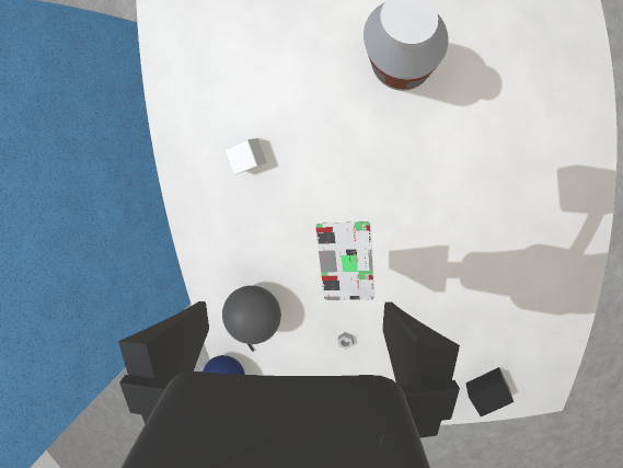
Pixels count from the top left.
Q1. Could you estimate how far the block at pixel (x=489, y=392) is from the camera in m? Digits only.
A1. 0.326

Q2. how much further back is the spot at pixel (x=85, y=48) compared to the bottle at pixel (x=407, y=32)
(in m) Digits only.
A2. 0.375

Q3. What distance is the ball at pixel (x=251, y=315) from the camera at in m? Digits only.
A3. 0.320

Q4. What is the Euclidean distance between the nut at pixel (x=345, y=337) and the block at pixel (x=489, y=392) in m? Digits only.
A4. 0.188

